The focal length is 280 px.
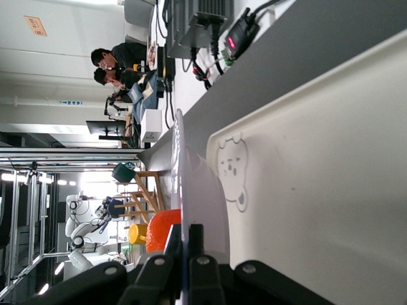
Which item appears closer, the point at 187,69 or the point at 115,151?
the point at 187,69

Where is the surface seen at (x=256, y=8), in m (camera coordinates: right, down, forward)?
(0.068, -0.185, 0.349)

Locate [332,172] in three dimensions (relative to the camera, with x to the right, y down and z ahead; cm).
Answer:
(9.4, 1.5, 20.3)

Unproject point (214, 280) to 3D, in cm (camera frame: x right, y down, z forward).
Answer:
(0.4, 4.8, 10.4)

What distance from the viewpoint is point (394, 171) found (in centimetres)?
15.8

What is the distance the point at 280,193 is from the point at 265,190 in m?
0.027

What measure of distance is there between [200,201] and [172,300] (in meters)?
0.072

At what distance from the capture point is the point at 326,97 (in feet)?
0.684

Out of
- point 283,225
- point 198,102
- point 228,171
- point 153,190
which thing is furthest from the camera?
point 153,190

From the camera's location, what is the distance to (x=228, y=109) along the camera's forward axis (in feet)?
1.332

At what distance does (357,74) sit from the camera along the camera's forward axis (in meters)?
0.180

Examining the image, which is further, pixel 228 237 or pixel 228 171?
pixel 228 171

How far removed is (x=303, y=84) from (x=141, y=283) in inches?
8.19

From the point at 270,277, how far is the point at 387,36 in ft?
0.512

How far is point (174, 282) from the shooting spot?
0.396 feet

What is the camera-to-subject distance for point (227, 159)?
40.3 cm

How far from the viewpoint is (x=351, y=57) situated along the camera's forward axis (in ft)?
0.625

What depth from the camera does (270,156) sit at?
0.288 meters

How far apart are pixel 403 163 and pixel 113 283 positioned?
15.8cm

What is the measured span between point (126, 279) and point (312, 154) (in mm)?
171

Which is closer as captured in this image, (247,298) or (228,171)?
(247,298)

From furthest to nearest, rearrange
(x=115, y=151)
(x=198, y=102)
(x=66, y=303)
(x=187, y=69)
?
(x=115, y=151) > (x=187, y=69) > (x=198, y=102) > (x=66, y=303)

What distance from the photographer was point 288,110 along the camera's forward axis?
0.841ft
